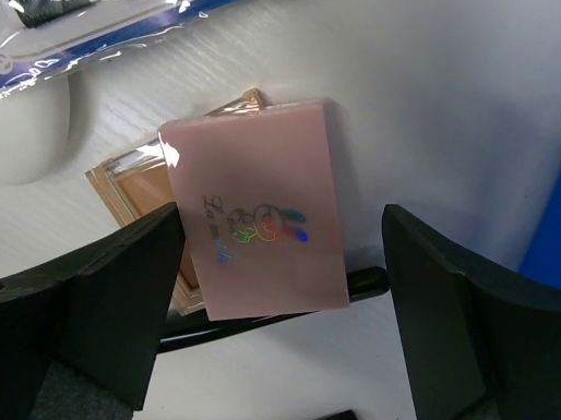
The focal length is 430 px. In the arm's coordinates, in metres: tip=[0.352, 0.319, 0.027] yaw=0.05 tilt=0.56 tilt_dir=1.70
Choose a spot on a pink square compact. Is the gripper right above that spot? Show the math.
Pink square compact: at (251, 176)
Where the gripper would land: (282, 212)
Gap right in the picture ≈ -0.009 m
Gap up in the picture ≈ 0.016 m
Picture right, in the arm's axes = (cos(yaw), sin(yaw)) = (cos(0.05), sin(0.05)) = (0.999, 0.050)
Picture up, in the arm's axes = (-sin(yaw), cos(yaw)) = (-0.050, 0.999)
Move = gap right × picture right + gap up × picture up = -0.009 × (0.999, 0.050) + 0.016 × (-0.050, 0.999) = (-0.010, 0.016) m
Target = tip + move = (0.352, 0.319) + (-0.010, 0.016) = (0.342, 0.335) m
Length of the move = √((-0.010)² + 0.016²) = 0.019 m
Lined up (within 0.02 m)? 0.019 < 0.02, so yes
